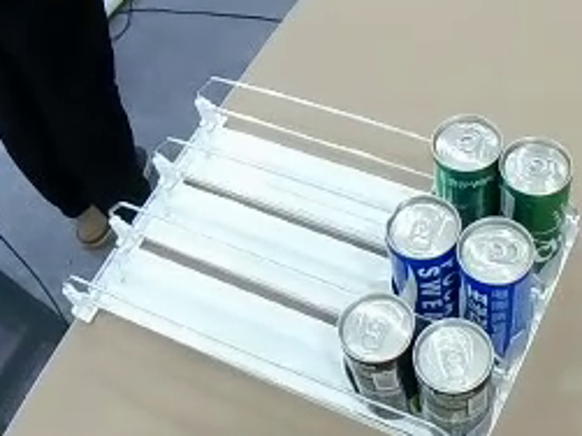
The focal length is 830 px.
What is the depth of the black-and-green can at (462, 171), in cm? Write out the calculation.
Actual size: about 4.5 cm
Endpoints: (434, 171), (497, 171)
Apparent size = 497 - 434 = 63 px
Distance from the camera = focal length * actual size / apparent size = 830 * 4.5 / 63 = 59.3 cm
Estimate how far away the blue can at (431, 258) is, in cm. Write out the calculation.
Actual size: about 4.3 cm
Endpoints: (390, 258), (455, 258)
Apparent size = 455 - 390 = 65 px
Distance from the camera = focal length * actual size / apparent size = 830 * 4.3 / 65 = 54.9 cm
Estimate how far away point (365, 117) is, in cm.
78.1
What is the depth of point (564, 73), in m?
0.782
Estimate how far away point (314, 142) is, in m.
0.775
